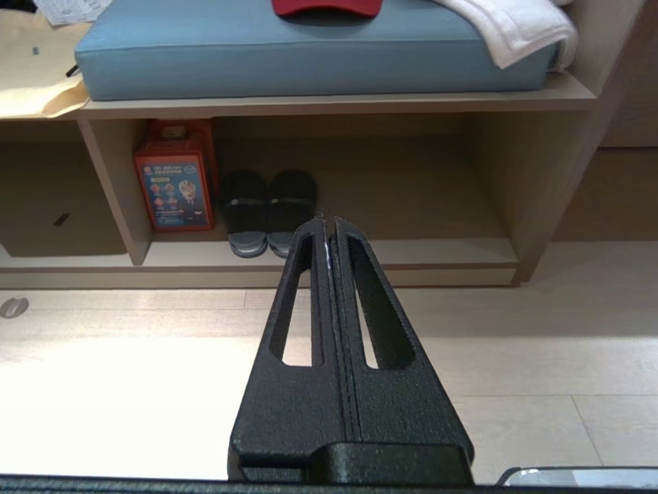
real distance the point at (117, 248) to the shoe shelf seen at (432, 252):
67 centimeters
depth of the point at (73, 157):
116 centimeters
closer one (the shoe shelf seen at (432, 252), the point at (67, 363)):
the point at (67, 363)
depth diff the point at (493, 191) - the point at (593, 404):
26 centimeters
front-most of the point at (117, 248), the point at (43, 141):
the point at (117, 248)
range to the point at (54, 183):
108 centimeters
direct distance the point at (73, 157)–the point at (67, 363):
62 centimeters
